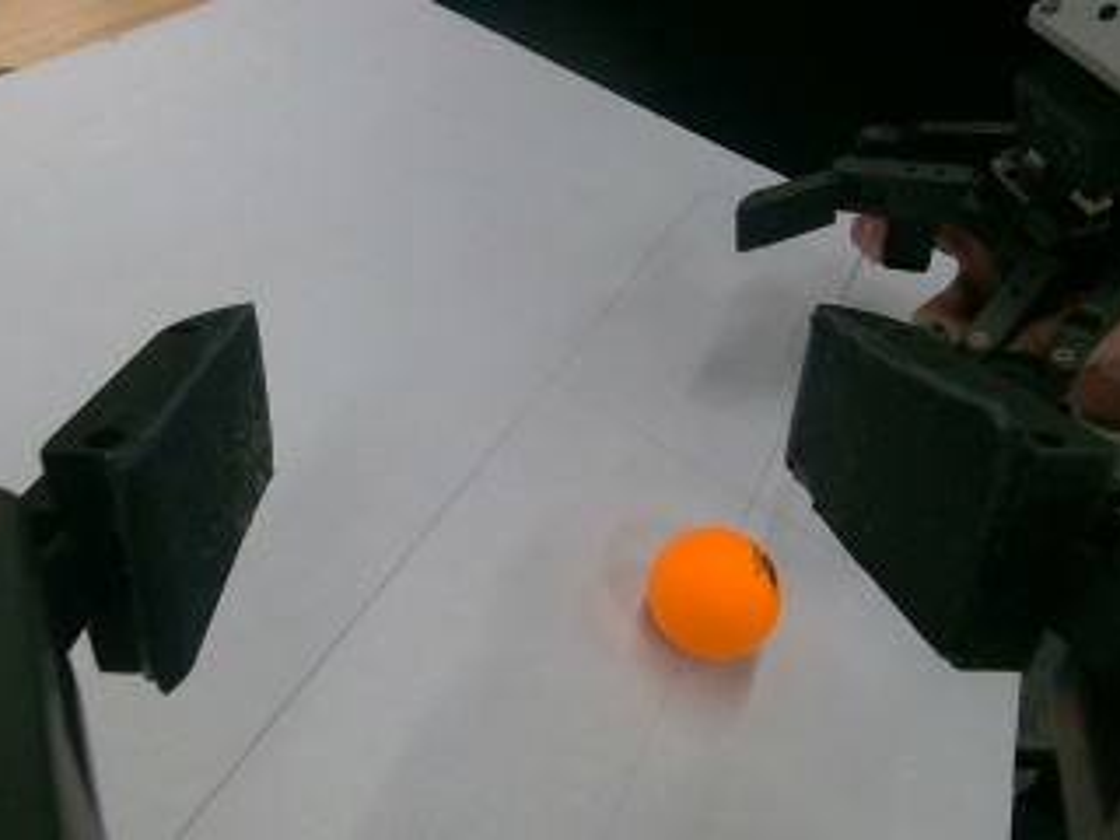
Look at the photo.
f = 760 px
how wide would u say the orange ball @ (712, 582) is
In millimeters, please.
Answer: ~38 millimeters
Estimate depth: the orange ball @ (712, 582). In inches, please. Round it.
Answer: ~9 inches
